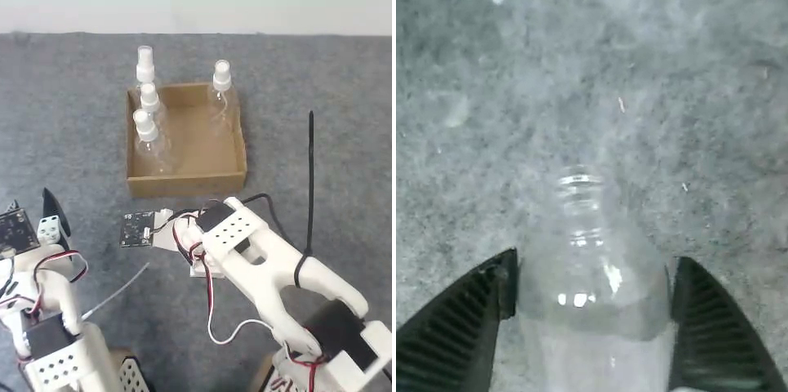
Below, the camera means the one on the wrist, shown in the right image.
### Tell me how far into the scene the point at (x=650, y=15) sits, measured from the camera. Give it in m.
It's roughly 0.116m from the lens.

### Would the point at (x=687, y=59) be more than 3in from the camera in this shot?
yes

